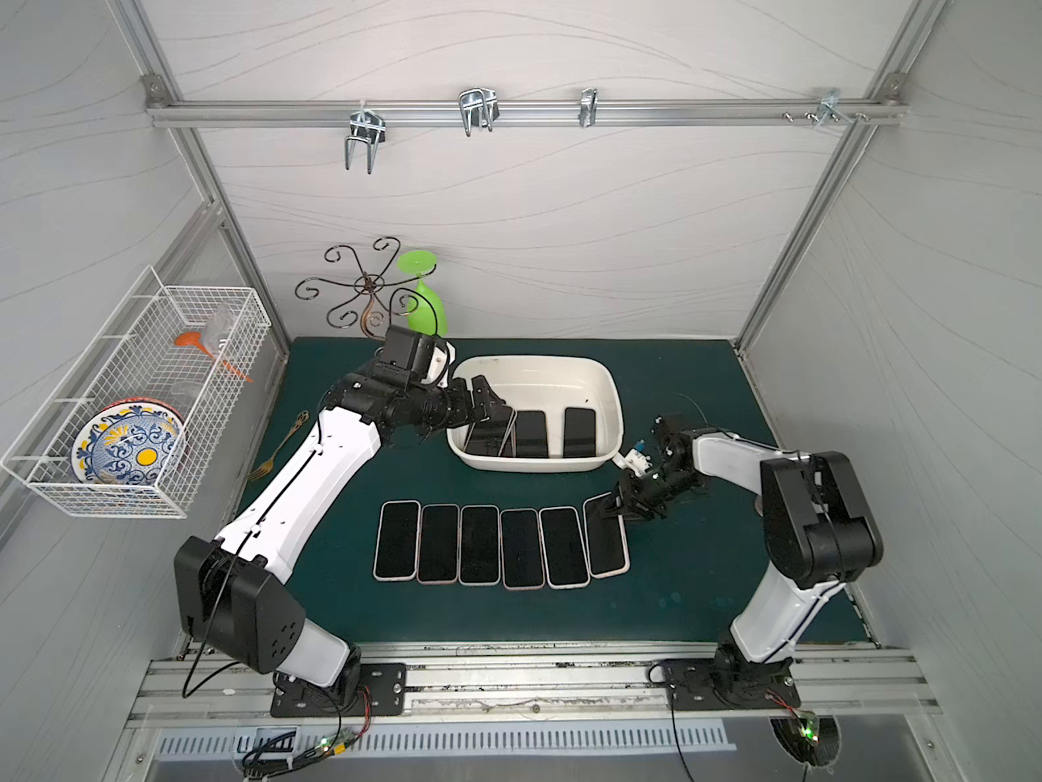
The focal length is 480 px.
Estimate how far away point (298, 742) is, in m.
0.711
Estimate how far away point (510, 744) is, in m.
0.708
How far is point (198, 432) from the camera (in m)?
0.629
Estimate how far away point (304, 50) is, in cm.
77.8
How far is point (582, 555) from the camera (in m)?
0.877
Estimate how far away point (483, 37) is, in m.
0.769
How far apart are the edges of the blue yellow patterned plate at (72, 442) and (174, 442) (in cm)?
10.4
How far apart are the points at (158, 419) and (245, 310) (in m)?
0.203
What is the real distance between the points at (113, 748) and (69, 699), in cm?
14.2
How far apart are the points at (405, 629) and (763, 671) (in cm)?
55.5
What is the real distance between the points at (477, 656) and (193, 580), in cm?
51.9
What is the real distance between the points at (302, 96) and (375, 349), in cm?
46.2
